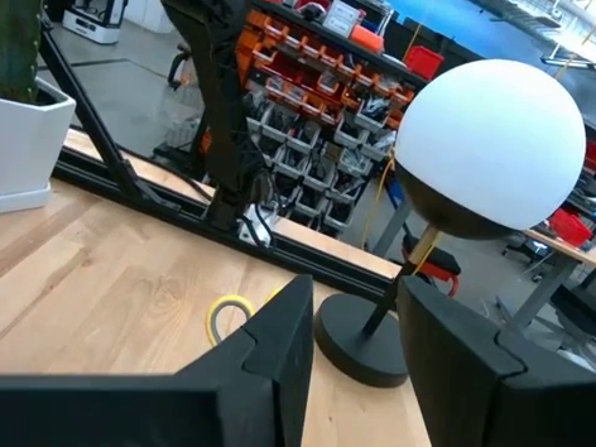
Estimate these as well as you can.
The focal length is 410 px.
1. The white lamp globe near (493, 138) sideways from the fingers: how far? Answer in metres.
right by 0.165 metres
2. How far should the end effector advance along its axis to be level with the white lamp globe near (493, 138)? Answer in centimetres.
about 30.5 centimetres
